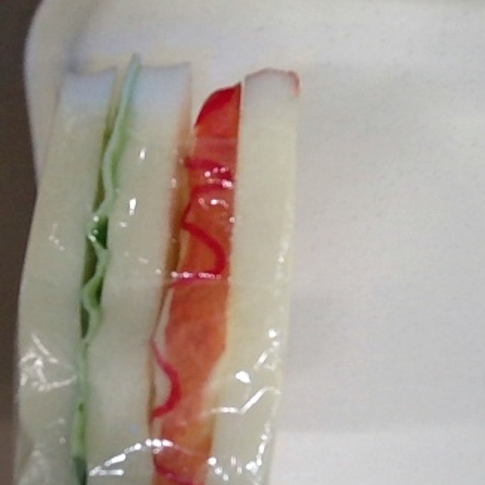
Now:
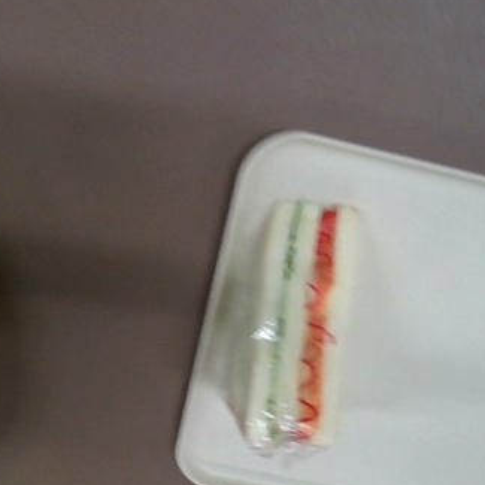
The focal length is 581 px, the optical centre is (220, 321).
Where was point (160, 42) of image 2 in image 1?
out of view
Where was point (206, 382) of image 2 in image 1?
hidden
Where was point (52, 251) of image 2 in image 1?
out of view
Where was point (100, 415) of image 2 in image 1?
out of view
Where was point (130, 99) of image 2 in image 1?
out of view
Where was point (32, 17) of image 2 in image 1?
out of view
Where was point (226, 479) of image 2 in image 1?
out of view
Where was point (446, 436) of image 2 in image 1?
out of view
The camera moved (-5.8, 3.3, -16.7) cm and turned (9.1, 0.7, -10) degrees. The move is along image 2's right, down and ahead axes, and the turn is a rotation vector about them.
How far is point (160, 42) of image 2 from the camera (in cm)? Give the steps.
Match in image 1: out of view, so can't triangulate
Estimated depth ≈ 32.1 cm
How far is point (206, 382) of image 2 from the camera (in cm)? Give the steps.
Match in image 1: hidden, so can't triangulate
Estimated depth ≈ 40.5 cm
